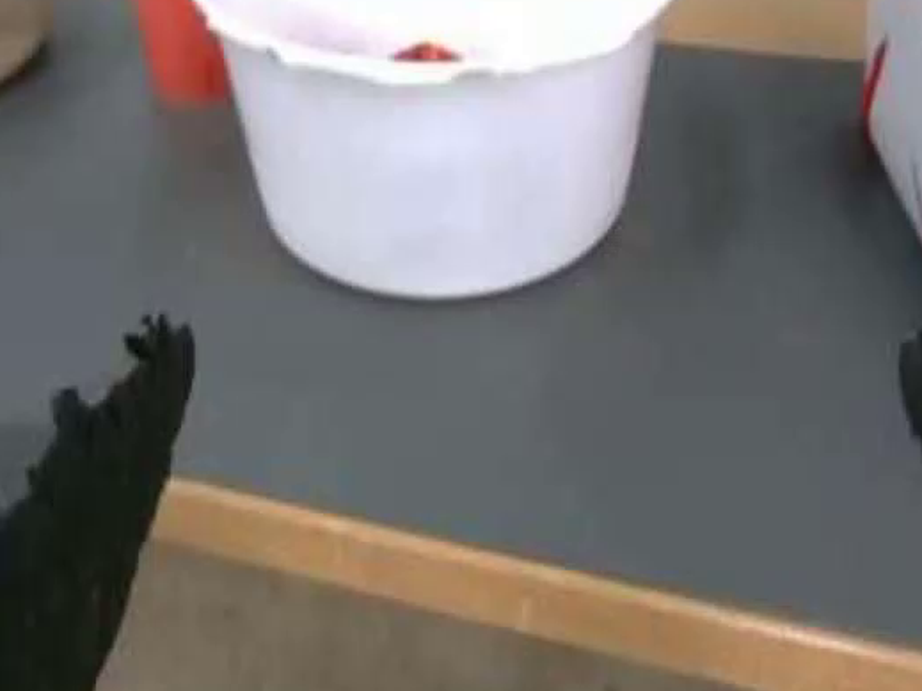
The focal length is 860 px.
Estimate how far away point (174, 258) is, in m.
0.42
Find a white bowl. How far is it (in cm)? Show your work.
Pixel: (429, 182)
Opposite edges: (235, 90), (643, 90)
Span in the image = 643 - 235 = 408 px
Actual span ≈ 17.8 cm
Distance = focal length · actual span / span in the image = 860 · 17.8 / 408 = 37.5 cm
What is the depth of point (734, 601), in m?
0.28
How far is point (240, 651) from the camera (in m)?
1.23
